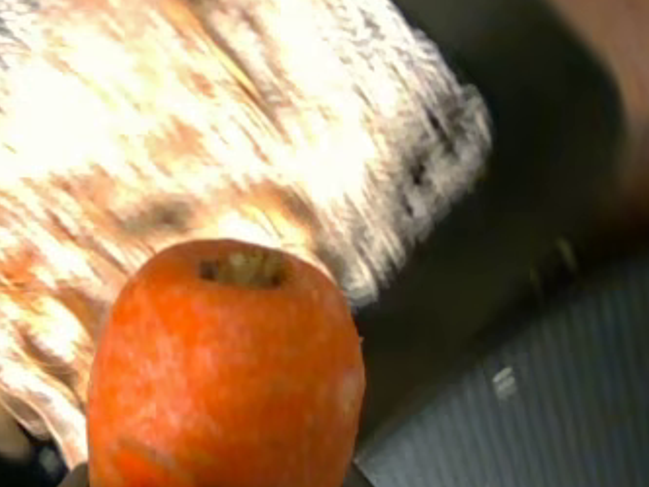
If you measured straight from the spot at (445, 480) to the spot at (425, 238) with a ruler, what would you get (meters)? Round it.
Around 0.08 meters.

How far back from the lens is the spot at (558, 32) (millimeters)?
Around 183 millimeters.

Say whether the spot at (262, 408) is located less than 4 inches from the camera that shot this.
Yep.

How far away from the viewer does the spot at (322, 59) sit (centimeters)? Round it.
Around 16 centimeters.

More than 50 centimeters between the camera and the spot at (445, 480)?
Nope.

